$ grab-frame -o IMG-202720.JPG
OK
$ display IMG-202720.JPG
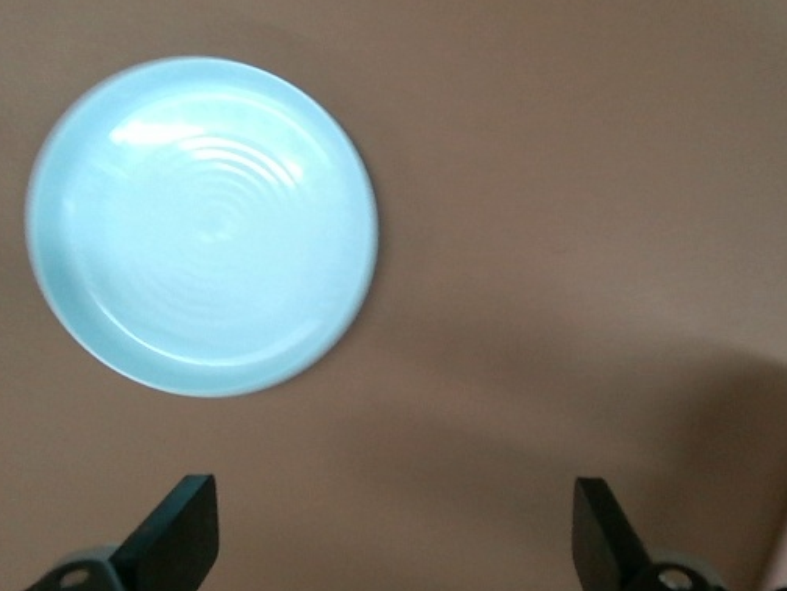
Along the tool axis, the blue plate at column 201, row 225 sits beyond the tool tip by 0.19 metres.
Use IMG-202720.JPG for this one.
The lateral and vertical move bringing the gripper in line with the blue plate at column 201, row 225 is 0.12 metres to the left and 0.08 metres up.
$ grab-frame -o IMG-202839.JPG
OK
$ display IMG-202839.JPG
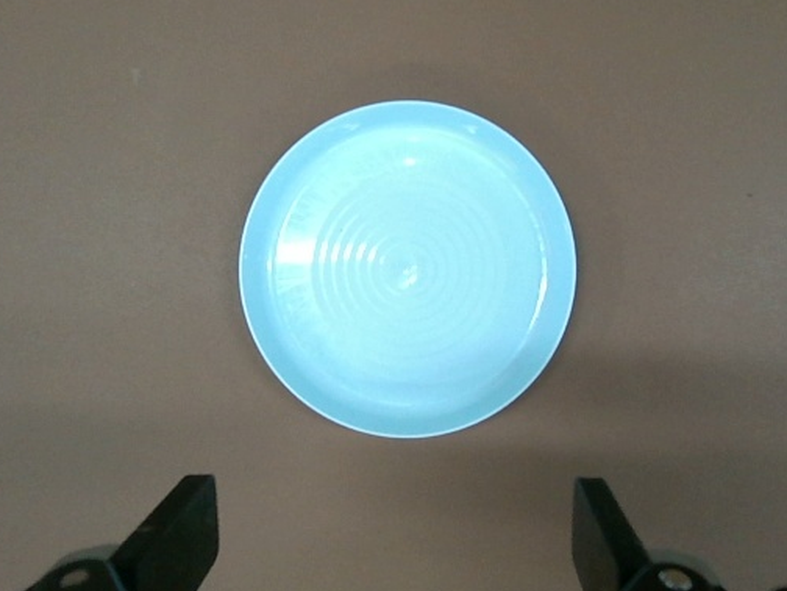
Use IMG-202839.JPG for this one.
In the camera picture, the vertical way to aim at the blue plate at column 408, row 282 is up.
